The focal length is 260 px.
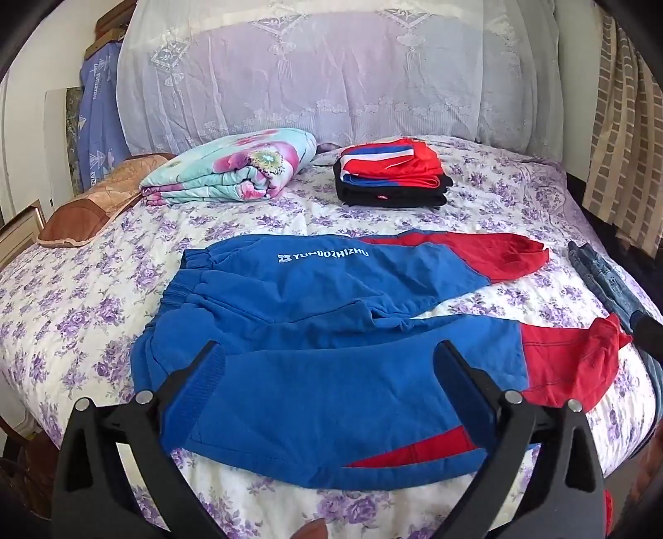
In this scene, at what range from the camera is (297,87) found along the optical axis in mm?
717

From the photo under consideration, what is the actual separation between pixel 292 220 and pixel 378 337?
12.10 inches

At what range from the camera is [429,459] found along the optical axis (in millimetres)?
138

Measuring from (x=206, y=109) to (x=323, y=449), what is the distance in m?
1.076

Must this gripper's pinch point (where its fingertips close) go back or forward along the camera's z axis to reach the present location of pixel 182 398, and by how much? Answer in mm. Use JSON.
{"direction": "back", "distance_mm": 62}

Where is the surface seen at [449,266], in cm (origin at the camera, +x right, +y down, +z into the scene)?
(17.2, -0.9, 33.6)

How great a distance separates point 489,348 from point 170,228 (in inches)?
22.09

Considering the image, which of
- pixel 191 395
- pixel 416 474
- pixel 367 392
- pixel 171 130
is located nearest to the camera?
pixel 191 395

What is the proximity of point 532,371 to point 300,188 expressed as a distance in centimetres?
61.5

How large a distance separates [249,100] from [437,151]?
68.5cm

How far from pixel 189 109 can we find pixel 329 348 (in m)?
1.044

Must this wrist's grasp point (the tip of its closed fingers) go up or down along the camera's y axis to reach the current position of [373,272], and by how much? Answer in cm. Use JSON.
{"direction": "up", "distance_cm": 3.5}

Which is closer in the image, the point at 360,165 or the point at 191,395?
the point at 191,395

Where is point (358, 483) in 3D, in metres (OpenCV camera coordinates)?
(0.021, 0.146, 0.131)

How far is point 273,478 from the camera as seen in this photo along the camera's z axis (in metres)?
0.133

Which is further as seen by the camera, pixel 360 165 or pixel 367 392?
pixel 360 165

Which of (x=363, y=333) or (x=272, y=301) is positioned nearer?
(x=363, y=333)

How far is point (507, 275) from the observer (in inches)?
13.02

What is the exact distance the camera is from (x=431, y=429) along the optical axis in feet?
0.521

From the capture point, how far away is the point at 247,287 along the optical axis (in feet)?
0.875

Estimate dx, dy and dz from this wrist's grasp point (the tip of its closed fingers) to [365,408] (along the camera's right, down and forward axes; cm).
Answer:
(2.9, 6.9, 4.5)

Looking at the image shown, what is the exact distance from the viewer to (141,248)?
379 millimetres

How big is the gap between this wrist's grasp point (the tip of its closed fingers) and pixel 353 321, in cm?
10.6

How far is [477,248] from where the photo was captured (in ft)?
1.296

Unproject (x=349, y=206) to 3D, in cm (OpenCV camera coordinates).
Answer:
(4.6, -14.4, 54.3)

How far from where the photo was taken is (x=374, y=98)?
71.6 centimetres

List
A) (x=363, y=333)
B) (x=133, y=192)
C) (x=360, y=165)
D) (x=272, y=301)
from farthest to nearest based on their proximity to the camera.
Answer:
(x=133, y=192)
(x=360, y=165)
(x=272, y=301)
(x=363, y=333)
